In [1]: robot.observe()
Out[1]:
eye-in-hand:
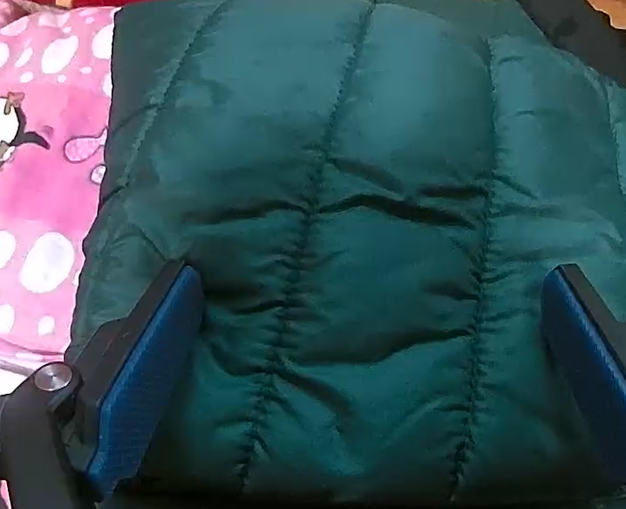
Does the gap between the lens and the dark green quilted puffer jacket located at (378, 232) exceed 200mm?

no

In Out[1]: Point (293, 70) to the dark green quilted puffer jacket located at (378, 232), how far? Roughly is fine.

My estimate is 58mm.

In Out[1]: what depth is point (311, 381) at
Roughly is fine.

Looks like 114mm.

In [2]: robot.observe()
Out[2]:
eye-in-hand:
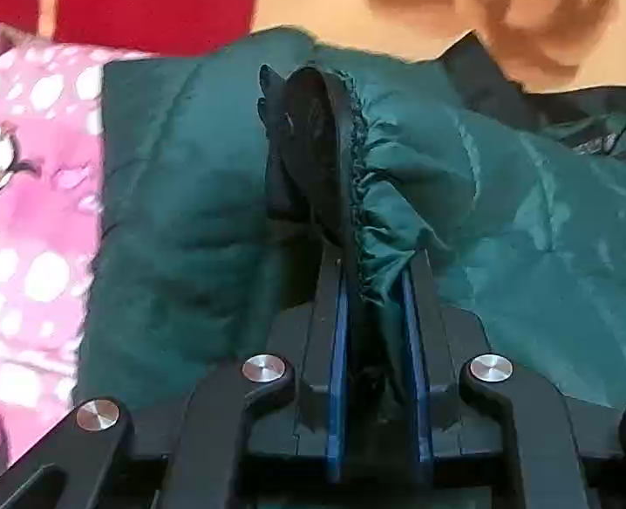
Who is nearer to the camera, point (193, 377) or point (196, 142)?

Point (193, 377), by the look of it.

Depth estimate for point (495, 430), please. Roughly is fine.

Close to 75mm.

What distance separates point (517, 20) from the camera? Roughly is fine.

Looks like 286mm.

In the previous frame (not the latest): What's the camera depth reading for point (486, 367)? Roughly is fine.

I'd estimate 114mm.

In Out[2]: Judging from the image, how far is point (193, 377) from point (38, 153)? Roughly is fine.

About 152mm, straight-line.

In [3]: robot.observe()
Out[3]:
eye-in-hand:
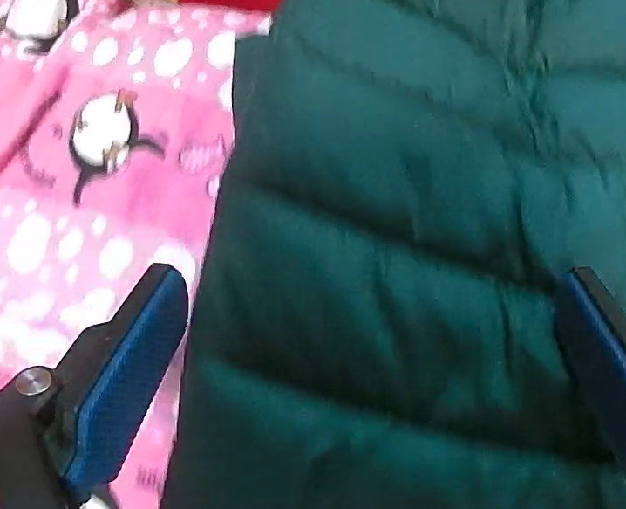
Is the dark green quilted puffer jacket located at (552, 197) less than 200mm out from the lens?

yes

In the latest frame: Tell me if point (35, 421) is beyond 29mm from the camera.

yes

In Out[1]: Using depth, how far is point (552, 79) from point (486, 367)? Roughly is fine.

They're about 106mm apart.

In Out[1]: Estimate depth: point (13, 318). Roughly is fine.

About 157mm from the camera.

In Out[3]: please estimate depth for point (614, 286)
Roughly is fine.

I'd say 121mm.

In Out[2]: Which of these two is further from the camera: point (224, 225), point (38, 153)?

Probably point (38, 153).

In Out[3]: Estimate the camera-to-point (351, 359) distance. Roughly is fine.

About 119mm from the camera.

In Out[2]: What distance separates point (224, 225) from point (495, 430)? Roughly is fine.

Somewhere around 127mm.

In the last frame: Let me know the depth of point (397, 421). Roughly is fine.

Looks like 115mm.

